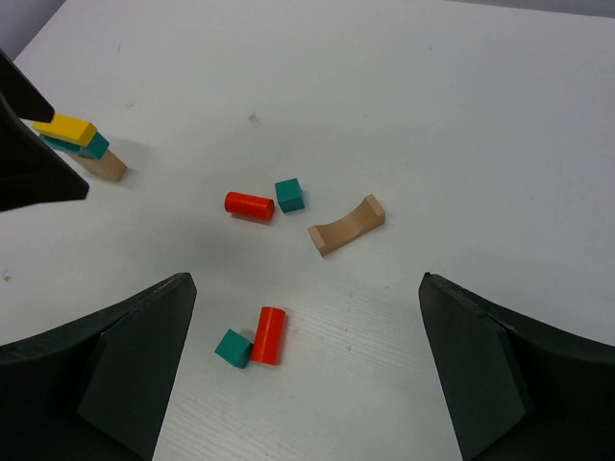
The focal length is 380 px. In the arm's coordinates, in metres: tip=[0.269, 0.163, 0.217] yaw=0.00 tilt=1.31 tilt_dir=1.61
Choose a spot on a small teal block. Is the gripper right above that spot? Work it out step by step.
Small teal block: pixel (233, 348)
Spot straight below the gripper: (350, 354)
Gap right in the image ≈ -0.102 m
Gap up in the image ≈ 0.005 m
Image right, in the arm's axes = (cos(yaw), sin(yaw)) = (cos(0.00), sin(0.00)) = (1.000, 0.000)
Image up, in the arm's axes = (-sin(yaw), cos(yaw)) = (0.000, 1.000)
Move = gap right × image right + gap up × image up = -0.102 × (1.000, 0.000) + 0.005 × (0.000, 1.000) = (-0.102, 0.005) m
Goal = tip + move = (0.269, 0.163) + (-0.102, 0.005) = (0.167, 0.168) m
Distance to move = √((-0.102)² + 0.005²) = 0.102 m
Lined up (within 0.02 m)? 0.102 ≥ 0.02, so no
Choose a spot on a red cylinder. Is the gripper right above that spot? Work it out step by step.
Red cylinder: pixel (270, 331)
Spot straight below the gripper: (350, 354)
Gap right in the image ≈ -0.069 m
Gap up in the image ≈ 0.019 m
Image right, in the arm's axes = (cos(yaw), sin(yaw)) = (cos(0.00), sin(0.00)) = (1.000, 0.000)
Image up, in the arm's axes = (-sin(yaw), cos(yaw)) = (0.000, 1.000)
Move = gap right × image right + gap up × image up = -0.069 × (1.000, 0.000) + 0.019 × (0.000, 1.000) = (-0.069, 0.019) m
Goal = tip + move = (0.269, 0.163) + (-0.069, 0.019) = (0.200, 0.182) m
Distance to move = √((-0.069)² + 0.019²) = 0.072 m
Lined up (within 0.02 m)? 0.072 ≥ 0.02, so no
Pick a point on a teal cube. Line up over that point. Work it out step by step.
Teal cube: pixel (289, 194)
Spot straight below the gripper: (350, 354)
Gap right in the image ≈ -0.053 m
Gap up in the image ≈ 0.159 m
Image right, in the arm's axes = (cos(yaw), sin(yaw)) = (cos(0.00), sin(0.00)) = (1.000, 0.000)
Image up, in the arm's axes = (-sin(yaw), cos(yaw)) = (0.000, 1.000)
Move = gap right × image right + gap up × image up = -0.053 × (1.000, 0.000) + 0.159 × (0.000, 1.000) = (-0.053, 0.159) m
Goal = tip + move = (0.269, 0.163) + (-0.053, 0.159) = (0.216, 0.322) m
Distance to move = √((-0.053)² + 0.159²) = 0.168 m
Lined up before the move (within 0.02 m)? 0.168 ≥ 0.02, so no
